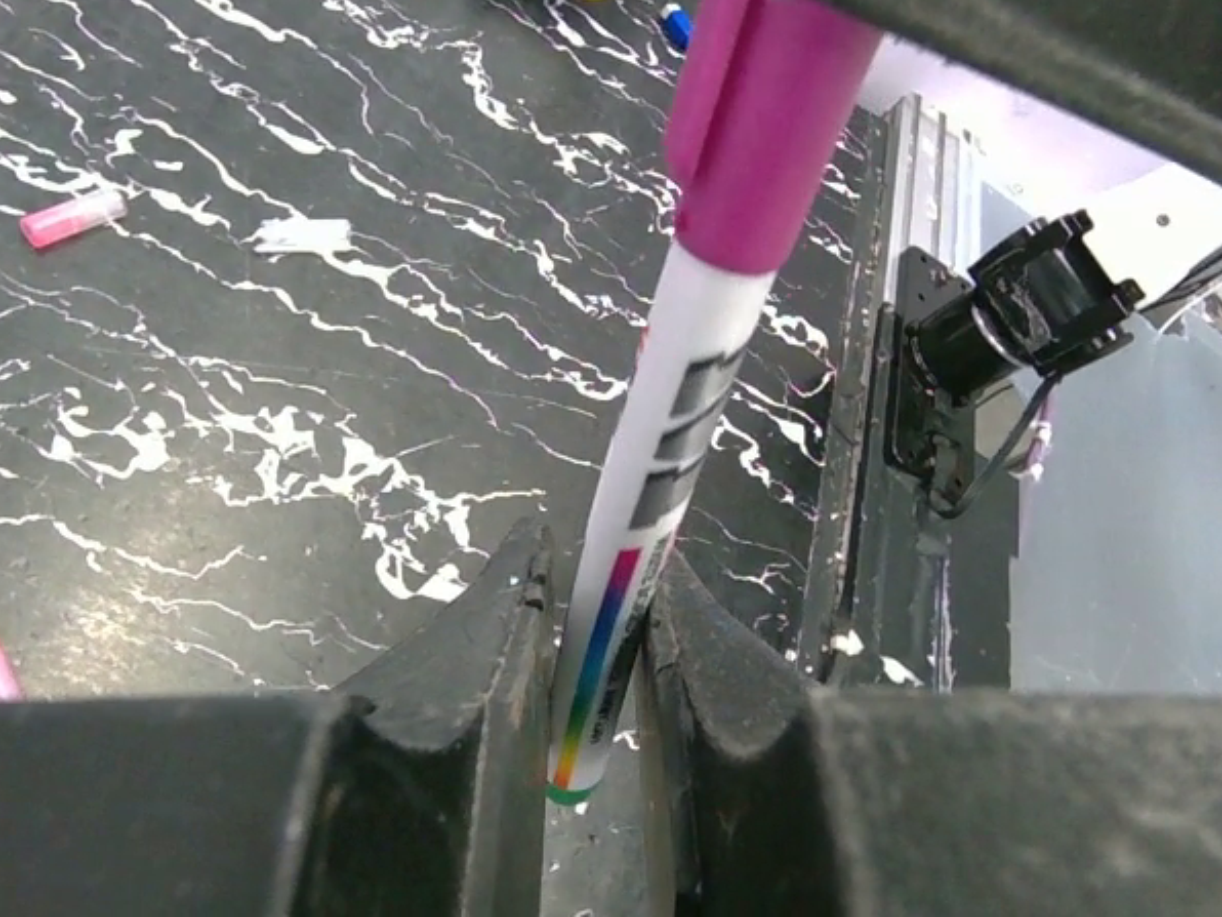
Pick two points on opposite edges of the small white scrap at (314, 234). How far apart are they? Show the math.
True size ≈ 4.3 cm
Edges: (253, 234), (349, 234)
Apparent size = 349 − 253 = 96 px
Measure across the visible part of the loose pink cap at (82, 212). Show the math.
True size ≈ 4.1 cm
Edges: (25, 236), (122, 197)
Apparent size = √((122 − 25)² + (236 − 197)²) = 105 px
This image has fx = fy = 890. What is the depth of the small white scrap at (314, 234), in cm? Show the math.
Depth = focal length × true size ÷ apparent size = 890 × 4.3 ÷ 96 = 39.9 cm
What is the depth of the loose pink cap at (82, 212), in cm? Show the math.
Depth = focal length × true size ÷ apparent size = 890 × 4.1 ÷ 105 = 34.8 cm
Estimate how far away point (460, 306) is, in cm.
44.8
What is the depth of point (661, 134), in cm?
58.9
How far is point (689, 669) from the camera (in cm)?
8.4
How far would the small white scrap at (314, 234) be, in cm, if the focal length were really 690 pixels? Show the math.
Depth = focal length × true size ÷ apparent size = 690 × 4.3 ÷ 96 = 30.9 cm
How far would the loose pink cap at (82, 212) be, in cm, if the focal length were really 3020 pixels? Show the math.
Depth = focal length × true size ÷ apparent size = 3020 × 4.1 ÷ 105 = 117.9 cm
